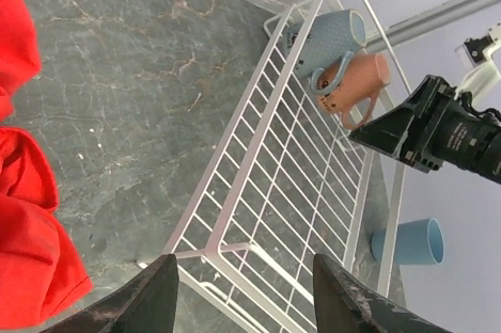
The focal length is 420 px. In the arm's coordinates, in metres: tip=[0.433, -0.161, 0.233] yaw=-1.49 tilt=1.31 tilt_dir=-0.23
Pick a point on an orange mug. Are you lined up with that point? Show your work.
Orange mug: at (356, 79)
Spot straight below the gripper: (40, 292)
Gap right in the image ≈ 0.328 m
Gap up in the image ≈ 0.281 m
Image right, in the arm's axes = (cos(yaw), sin(yaw)) = (cos(-1.49), sin(-1.49)) = (0.081, -0.997)
Image up, in the arm's axes = (-sin(yaw), cos(yaw)) = (0.997, 0.081)
Move = gap right * image right + gap up * image up = 0.328 * (0.081, -0.997) + 0.281 * (0.997, 0.081) = (0.307, -0.304) m
Target = tip + move = (0.433, -0.161) + (0.307, -0.304) = (0.740, -0.465) m
Distance to move = sqrt(0.307^2 + (-0.304)^2) = 0.432 m
Lined up (within 0.02 m)? 0.432 >= 0.02, so no
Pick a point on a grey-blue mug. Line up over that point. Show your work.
Grey-blue mug: at (335, 36)
Spot straight below the gripper: (40, 292)
Gap right in the image ≈ 0.267 m
Gap up in the image ≈ 0.308 m
Image right, in the arm's axes = (cos(yaw), sin(yaw)) = (cos(-1.49), sin(-1.49)) = (0.081, -0.997)
Image up, in the arm's axes = (-sin(yaw), cos(yaw)) = (0.997, 0.081)
Move = gap right * image right + gap up * image up = 0.267 * (0.081, -0.997) + 0.308 * (0.997, 0.081) = (0.329, -0.241) m
Target = tip + move = (0.433, -0.161) + (0.329, -0.241) = (0.762, -0.402) m
Distance to move = sqrt(0.329^2 + (-0.241)^2) = 0.408 m
Lined up already (within 0.02 m)? 0.408 >= 0.02, so no
